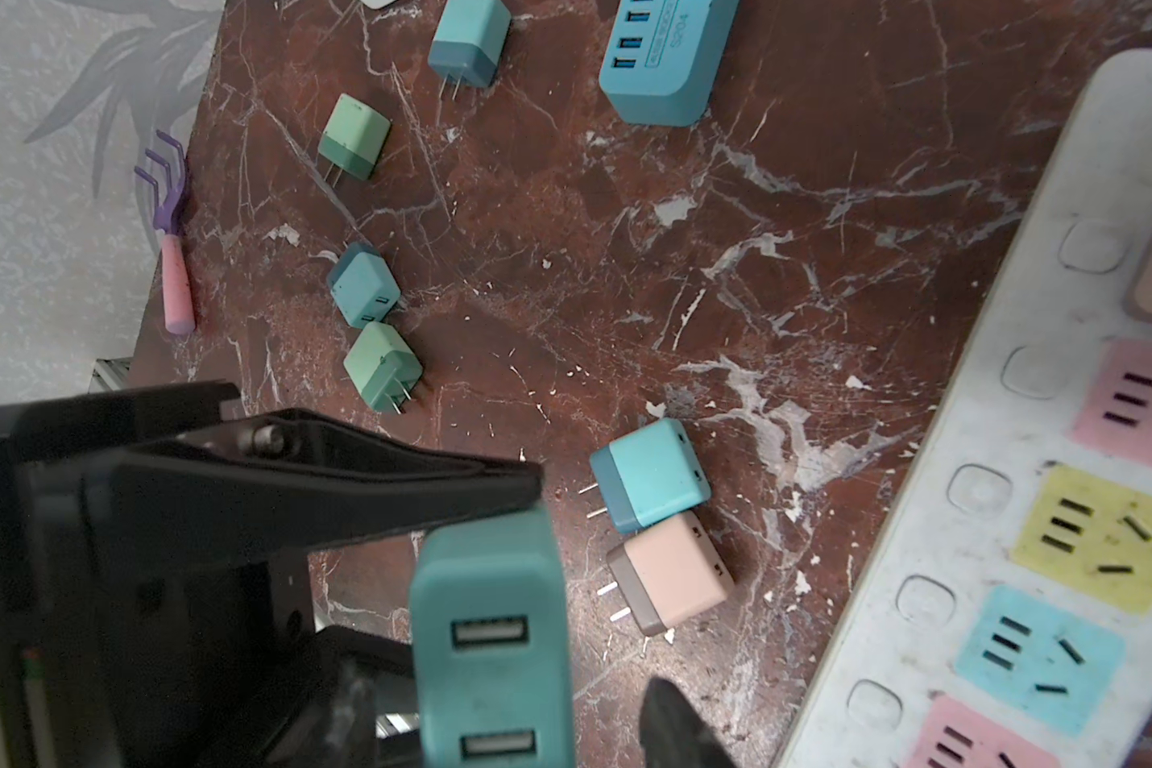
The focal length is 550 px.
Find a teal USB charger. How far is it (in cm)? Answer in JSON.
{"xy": [491, 659], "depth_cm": 8.8}
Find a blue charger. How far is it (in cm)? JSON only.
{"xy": [648, 474], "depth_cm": 26.2}
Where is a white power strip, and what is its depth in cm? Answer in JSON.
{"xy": [987, 433], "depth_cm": 19.3}
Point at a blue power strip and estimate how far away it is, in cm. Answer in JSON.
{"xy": [677, 14], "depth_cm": 26.5}
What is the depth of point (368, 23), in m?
0.440
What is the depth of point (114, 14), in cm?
57.2
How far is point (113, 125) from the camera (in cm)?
60.8
